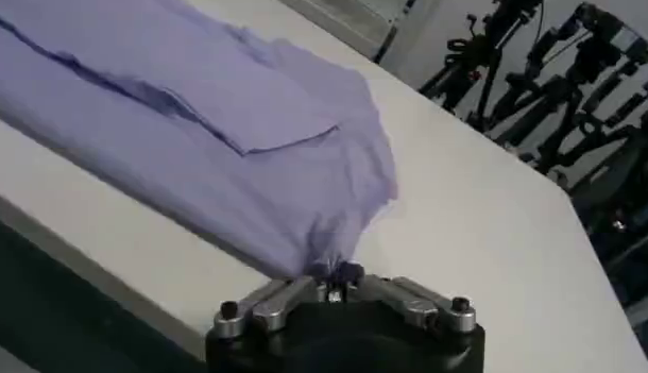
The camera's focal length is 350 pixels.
How far off is pixel x=597, y=191 from whoever took this picture (centimeters)?
Close to 106.1 cm.
I want the one farther from the camera, pixel x=304, y=114 or pixel x=461, y=167.
Pixel x=461, y=167, by depth.
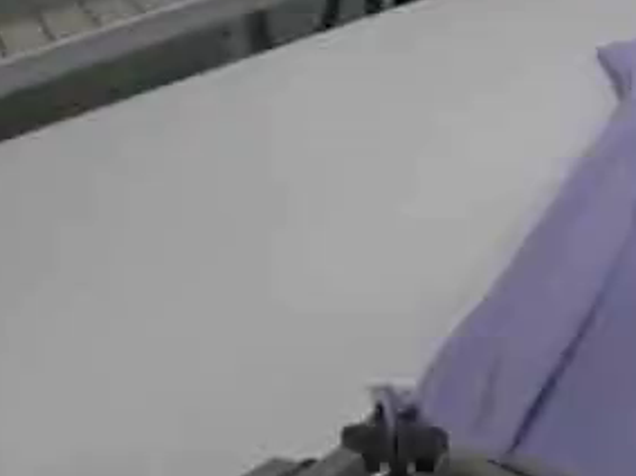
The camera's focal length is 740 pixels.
How far off is pixel x=540, y=124 from whoever took this picture (centimeters)?
Close to 47.3 cm.
I want the one farther from the camera, pixel x=14, y=266 or pixel x=7, y=174.
Pixel x=7, y=174, by depth.
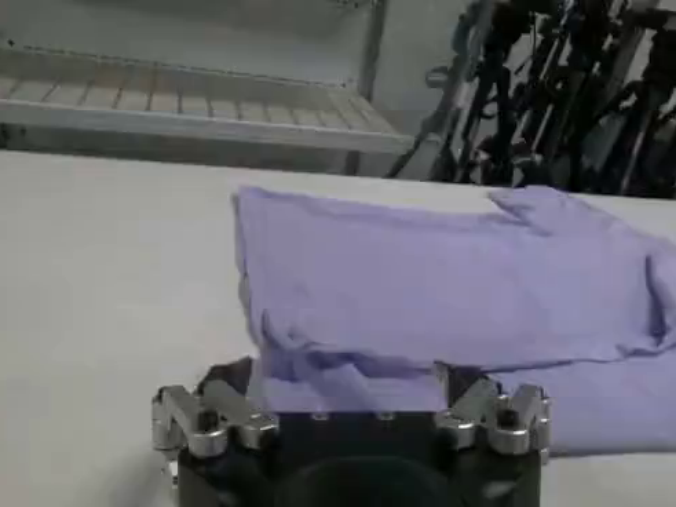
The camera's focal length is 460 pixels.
How far off is pixel x=36, y=430 from whoever took this picture (centimeters)?
Close to 21.7 cm.
I want the one farther from the camera, pixel x=518, y=141 or pixel x=672, y=425.
Pixel x=518, y=141, by depth.
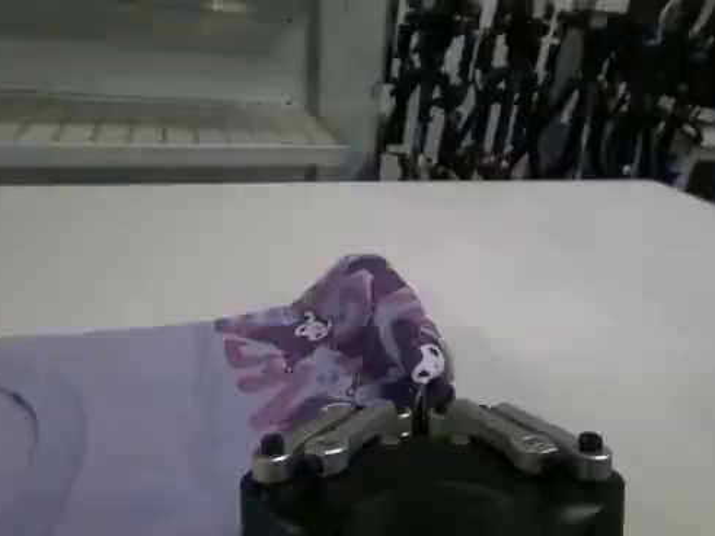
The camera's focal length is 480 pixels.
How far off is pixel x=460, y=235 from whoever took this picture (centimeters)?
Close to 53.6 cm.
I want the one farther from the camera, pixel x=160, y=475 or pixel x=146, y=82.
Pixel x=146, y=82, by depth.
